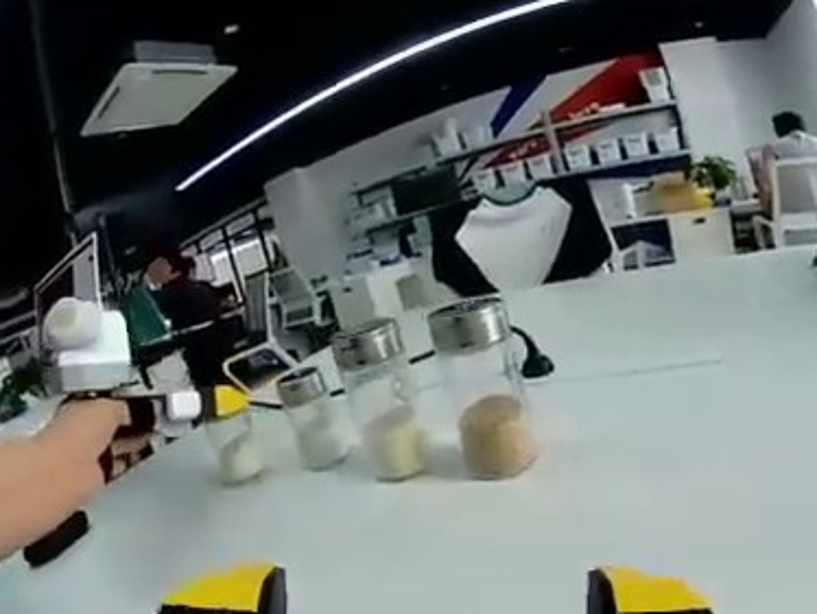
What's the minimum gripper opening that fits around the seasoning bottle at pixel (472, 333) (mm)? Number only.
48

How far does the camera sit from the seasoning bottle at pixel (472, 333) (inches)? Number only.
12.0

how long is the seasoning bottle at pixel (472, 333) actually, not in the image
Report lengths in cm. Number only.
13.0

